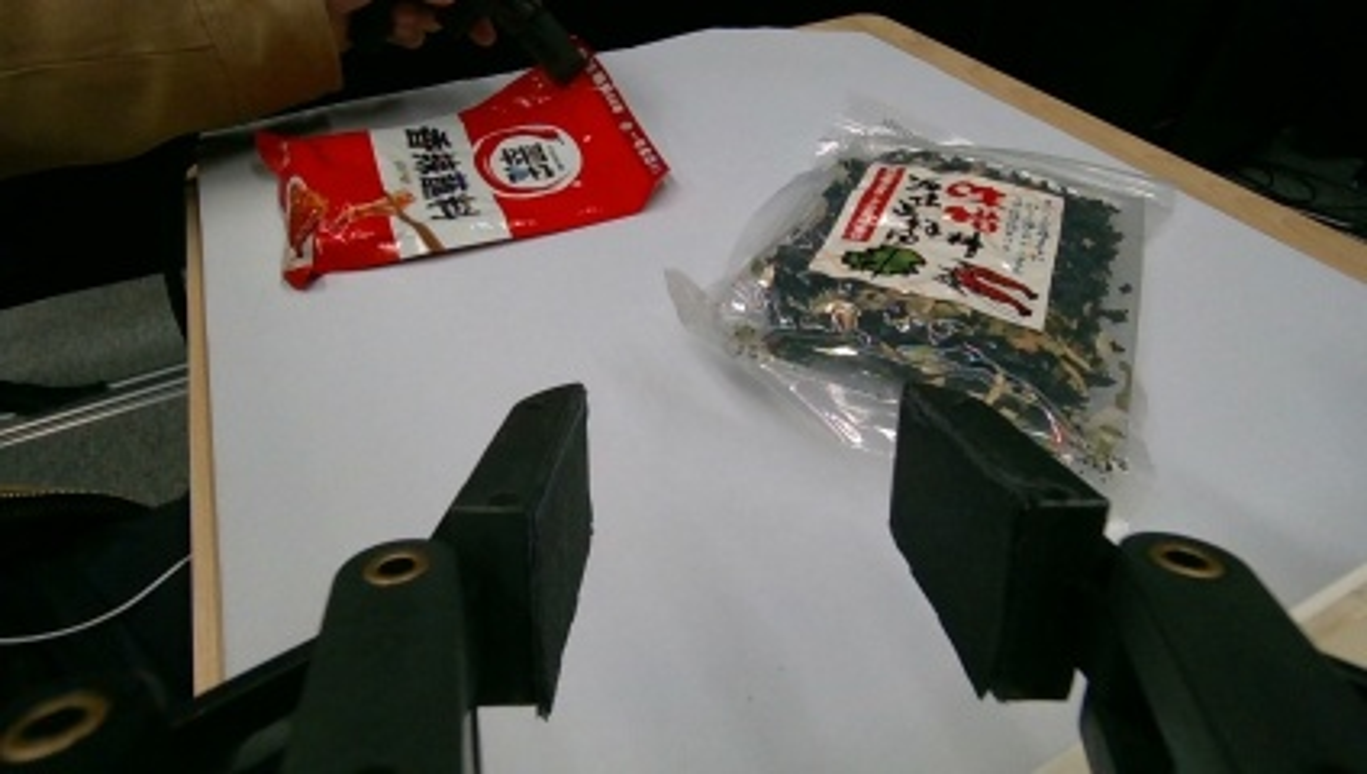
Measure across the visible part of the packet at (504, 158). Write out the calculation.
True size ≈ 20.2 cm
Endpoints: (285, 210), (640, 126)
Apparent size = √((640 − 285)² + (210 − 126)²) = 365 px
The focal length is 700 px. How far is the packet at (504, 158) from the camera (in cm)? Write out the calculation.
Distance = focal length × true size ÷ apparent size = 700 × 20.2 ÷ 365 = 38.7 cm
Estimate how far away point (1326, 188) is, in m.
1.63
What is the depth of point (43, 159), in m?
0.38
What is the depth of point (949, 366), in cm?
27.0
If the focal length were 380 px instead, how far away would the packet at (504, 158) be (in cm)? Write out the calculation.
Distance = focal length × true size ÷ apparent size = 380 × 20.2 ÷ 365 = 21.0 cm
